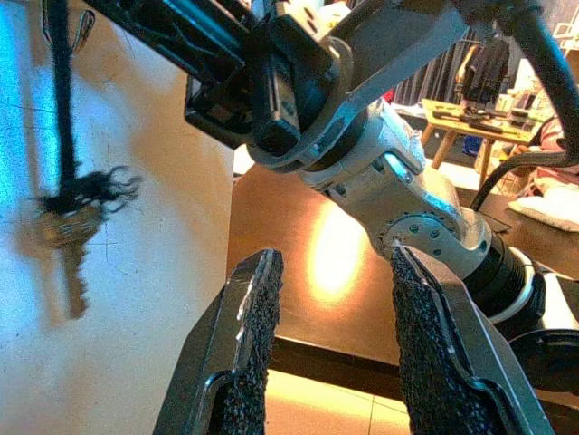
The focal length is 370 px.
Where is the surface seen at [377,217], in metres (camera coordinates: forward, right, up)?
(0.188, 0.043, -0.001)

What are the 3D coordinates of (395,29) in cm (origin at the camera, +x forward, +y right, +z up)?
(12.0, 3.4, 6.1)

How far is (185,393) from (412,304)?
2.18 inches

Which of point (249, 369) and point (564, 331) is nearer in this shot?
point (249, 369)

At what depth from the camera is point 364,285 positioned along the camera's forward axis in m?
0.510

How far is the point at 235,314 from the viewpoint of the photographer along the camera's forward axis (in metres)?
0.078

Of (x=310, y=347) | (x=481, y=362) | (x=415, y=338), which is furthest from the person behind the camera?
(x=310, y=347)

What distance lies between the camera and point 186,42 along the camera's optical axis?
10.4 cm

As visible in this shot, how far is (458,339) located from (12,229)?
5.35 inches

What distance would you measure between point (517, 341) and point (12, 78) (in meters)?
0.270

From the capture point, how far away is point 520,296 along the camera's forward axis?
21.5 cm

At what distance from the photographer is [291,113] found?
0.108 metres

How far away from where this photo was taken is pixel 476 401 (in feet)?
0.207

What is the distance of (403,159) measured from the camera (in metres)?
0.174

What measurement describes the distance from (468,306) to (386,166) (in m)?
0.098

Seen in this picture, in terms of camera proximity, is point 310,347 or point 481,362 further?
point 310,347

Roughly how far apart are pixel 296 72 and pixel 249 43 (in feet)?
0.056

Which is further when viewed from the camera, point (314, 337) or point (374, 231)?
point (314, 337)

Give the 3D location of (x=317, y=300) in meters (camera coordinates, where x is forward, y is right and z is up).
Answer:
(0.468, 0.031, -0.107)

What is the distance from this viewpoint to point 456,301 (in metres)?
0.078

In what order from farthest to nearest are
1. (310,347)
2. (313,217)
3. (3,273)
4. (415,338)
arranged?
(313,217) > (310,347) > (3,273) > (415,338)

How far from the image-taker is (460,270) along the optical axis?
0.204 m

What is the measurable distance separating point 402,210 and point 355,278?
1.155 ft
